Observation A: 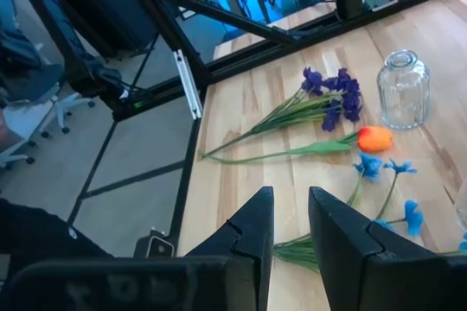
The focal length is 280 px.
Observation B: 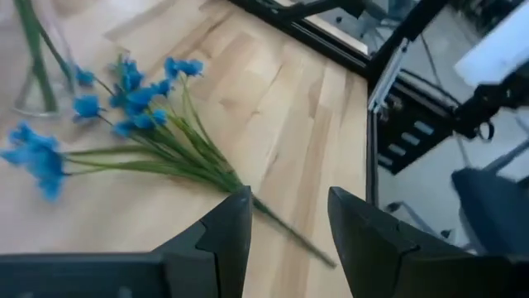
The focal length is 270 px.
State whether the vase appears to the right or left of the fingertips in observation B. left
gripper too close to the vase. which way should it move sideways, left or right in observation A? left
